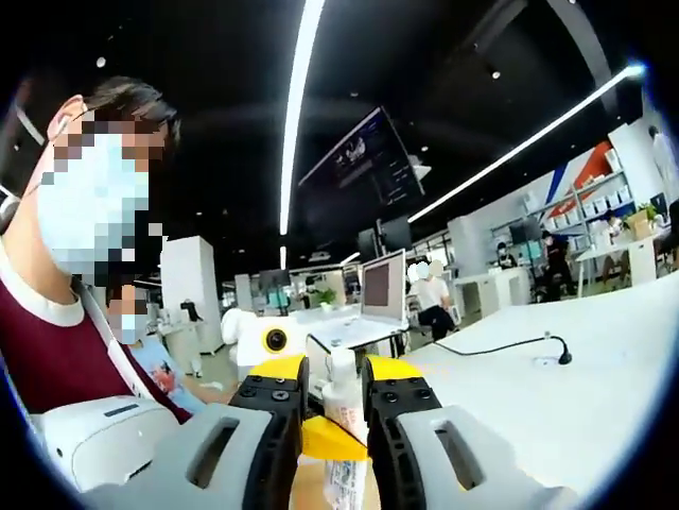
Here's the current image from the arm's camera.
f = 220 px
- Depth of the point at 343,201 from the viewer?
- Seen from the camera, the point at 343,201 lies at a depth of 86.3 centimetres.
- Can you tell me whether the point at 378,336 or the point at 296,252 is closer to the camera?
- Looking at the point at 378,336 and the point at 296,252, what sits nearer the lens is the point at 378,336.
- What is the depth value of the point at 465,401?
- The distance between the lens and the point at 465,401 is 31.7 centimetres.
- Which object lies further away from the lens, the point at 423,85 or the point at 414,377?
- When the point at 423,85 and the point at 414,377 are compared by camera distance, the farther is the point at 423,85.
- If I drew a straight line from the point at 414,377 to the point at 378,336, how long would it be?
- The direct distance between the point at 414,377 and the point at 378,336 works out to 58.1 centimetres.
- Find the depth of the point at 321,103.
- In this image, the depth of the point at 321,103 is roughly 220.2 centimetres.
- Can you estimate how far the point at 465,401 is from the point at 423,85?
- distance from the point at 423,85 to the point at 465,401 is roughly 297.8 centimetres
